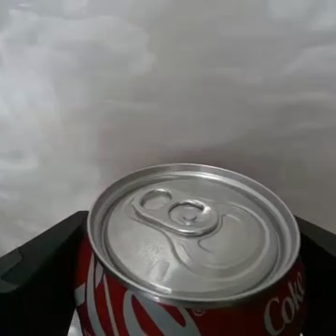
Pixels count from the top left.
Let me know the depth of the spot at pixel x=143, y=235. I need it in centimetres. 7.9
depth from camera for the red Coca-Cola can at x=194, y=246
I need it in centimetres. 7.7
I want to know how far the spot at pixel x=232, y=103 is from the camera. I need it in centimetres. 10.1
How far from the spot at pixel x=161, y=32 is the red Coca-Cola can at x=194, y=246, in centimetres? 6.2
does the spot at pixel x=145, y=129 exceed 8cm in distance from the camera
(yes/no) Yes
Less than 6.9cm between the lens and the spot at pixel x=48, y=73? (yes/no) No
